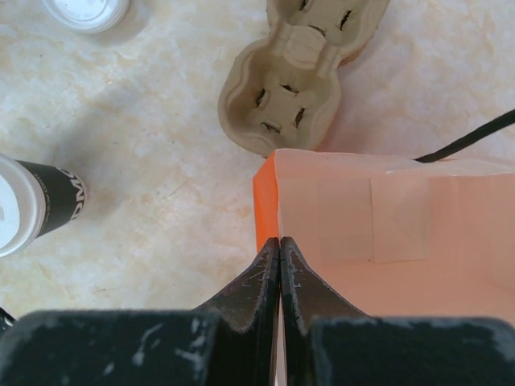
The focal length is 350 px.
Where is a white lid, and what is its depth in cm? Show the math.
Position in the image: (89, 16)
Edges: (53, 16), (123, 16)
Span in the image = 123 − 53 = 70 px
True span ≈ 7.3 cm
Depth = focal length × true span ÷ span in the image = 350 × 7.3 ÷ 70 = 36.5 cm
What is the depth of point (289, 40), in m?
0.320
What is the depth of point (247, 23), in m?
0.392
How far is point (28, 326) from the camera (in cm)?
3.3
